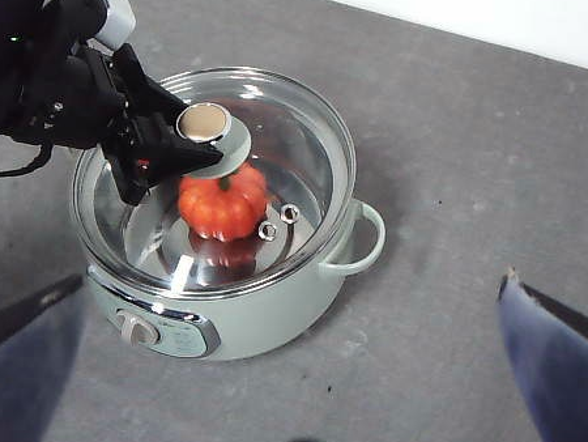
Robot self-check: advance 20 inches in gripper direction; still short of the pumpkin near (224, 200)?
no
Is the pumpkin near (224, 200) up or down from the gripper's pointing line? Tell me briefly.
The gripper should go down.
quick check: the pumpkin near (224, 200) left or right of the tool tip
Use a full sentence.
Aligning the TCP with the pumpkin near (224, 200) requires a shift to the left.
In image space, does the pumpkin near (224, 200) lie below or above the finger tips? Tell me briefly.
The pumpkin near (224, 200) appears above the finger tips in the picture.
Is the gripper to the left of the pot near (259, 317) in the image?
no
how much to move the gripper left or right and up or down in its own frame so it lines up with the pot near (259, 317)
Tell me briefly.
Move 2.7 centimeters left and 19.8 centimeters down.
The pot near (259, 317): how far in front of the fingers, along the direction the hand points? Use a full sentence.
Counting only the direction the gripper points, the pot near (259, 317) is ahead of the jaw tips by 27.7 centimeters.
